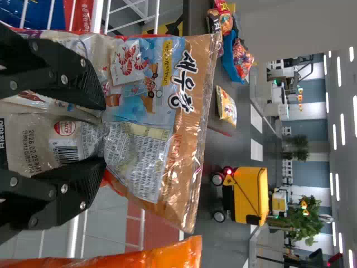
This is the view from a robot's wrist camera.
How far is the yellow wheeled cart at (248, 195) to the spot at pixel (222, 230)?
Answer: 0.97 m.
What distance is the yellow wheeled cart at (248, 195) from the camera at?
Answer: 2.85 m.
Farther one, the spot at pixel (254, 9) or the spot at pixel (212, 258)?
Answer: The spot at pixel (212, 258).
How far is the spot at pixel (344, 20) away from the spot at pixel (213, 249)?
Answer: 3.01 m.
Please give distance of the spot at pixel (210, 29) from the spot at pixel (259, 10).
Answer: 0.53 m.
Which is closer: the spot at pixel (222, 230), the spot at pixel (210, 29)?
Answer: The spot at pixel (210, 29).
